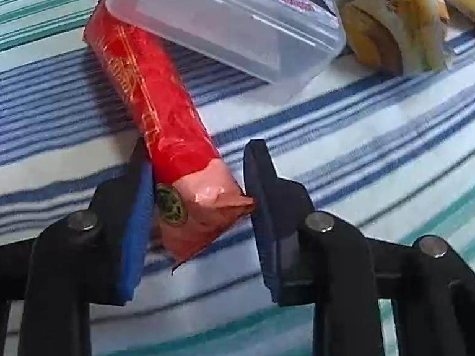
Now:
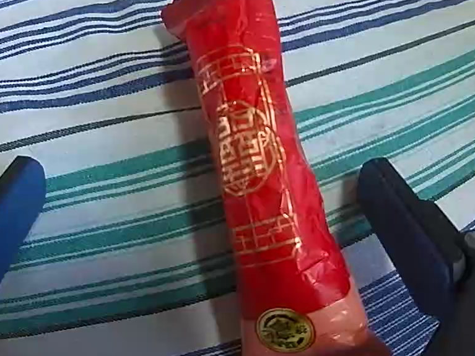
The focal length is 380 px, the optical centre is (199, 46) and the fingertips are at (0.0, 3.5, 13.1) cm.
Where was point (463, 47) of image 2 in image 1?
[429, 212]
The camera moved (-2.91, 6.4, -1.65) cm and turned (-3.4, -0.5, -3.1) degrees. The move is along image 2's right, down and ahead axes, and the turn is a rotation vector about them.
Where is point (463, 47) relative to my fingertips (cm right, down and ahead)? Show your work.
Match in image 1: (429, 212)
Lens distortion: too large to triangulate
Depth ~ 14.2 cm
Right of the camera ~ 12.0 cm
Down from the camera ~ 0.1 cm
From the fingertips = (right, down, depth) - fingertips = (12.0, 0.1, 14.2) - (0.0, 3.5, 13.1) = (12.0, -3.4, 1.1) cm
Between the fingers? no
